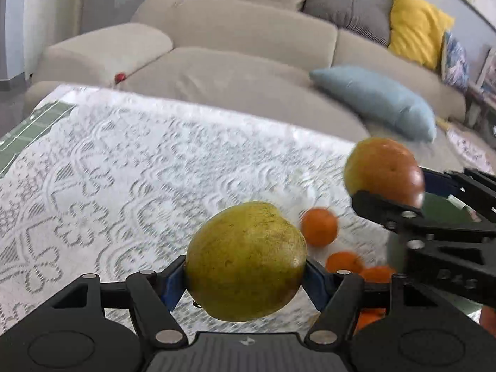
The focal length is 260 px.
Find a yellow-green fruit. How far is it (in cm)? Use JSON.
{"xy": [246, 257], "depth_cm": 11.2}
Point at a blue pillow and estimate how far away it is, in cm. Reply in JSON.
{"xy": [373, 95], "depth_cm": 69.6}
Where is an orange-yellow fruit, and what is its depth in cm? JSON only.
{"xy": [381, 167], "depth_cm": 15.8}
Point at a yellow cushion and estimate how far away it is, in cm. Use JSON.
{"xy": [418, 25], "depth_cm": 96.2}
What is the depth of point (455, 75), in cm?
103.3
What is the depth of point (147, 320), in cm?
6.5
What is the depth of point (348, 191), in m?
0.180
